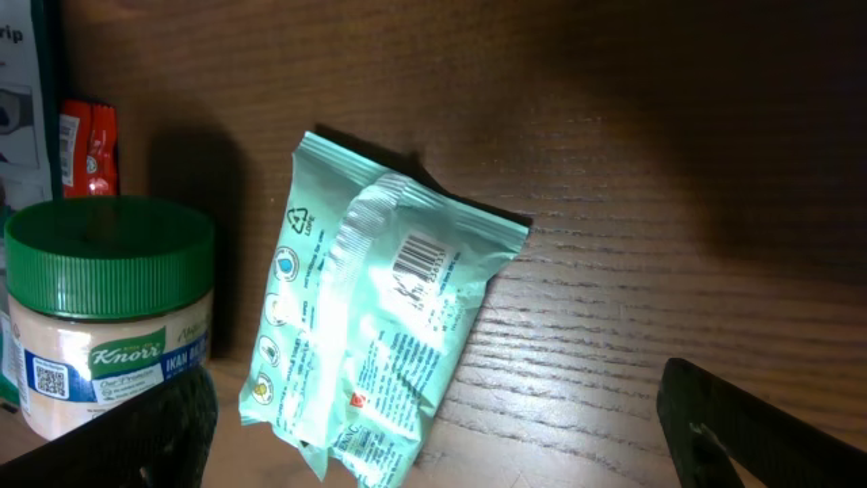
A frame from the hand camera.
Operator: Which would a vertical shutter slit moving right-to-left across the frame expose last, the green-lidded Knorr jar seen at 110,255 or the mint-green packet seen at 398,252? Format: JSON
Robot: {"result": "the green-lidded Knorr jar"}
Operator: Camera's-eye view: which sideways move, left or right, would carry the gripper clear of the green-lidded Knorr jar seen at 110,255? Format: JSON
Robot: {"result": "right"}
